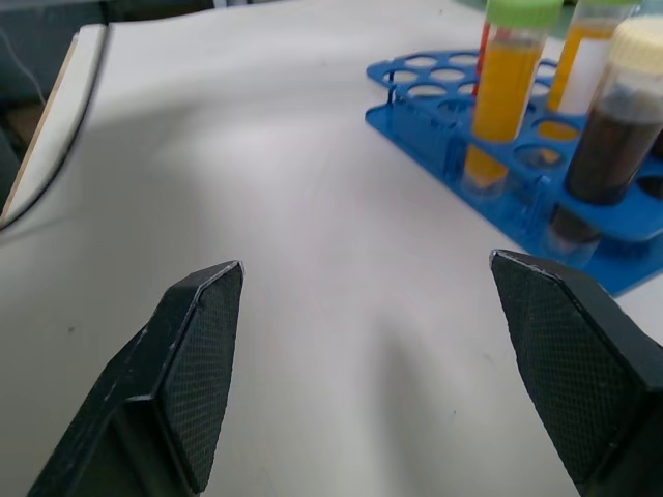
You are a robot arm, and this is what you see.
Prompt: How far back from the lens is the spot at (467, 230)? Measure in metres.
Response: 0.25

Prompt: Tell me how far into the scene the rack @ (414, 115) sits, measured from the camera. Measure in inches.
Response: 11

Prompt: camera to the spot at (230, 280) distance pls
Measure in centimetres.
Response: 9

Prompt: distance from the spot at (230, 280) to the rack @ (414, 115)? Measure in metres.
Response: 0.24

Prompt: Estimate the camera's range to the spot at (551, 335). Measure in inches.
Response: 3

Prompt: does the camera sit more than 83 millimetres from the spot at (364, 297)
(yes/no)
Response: yes

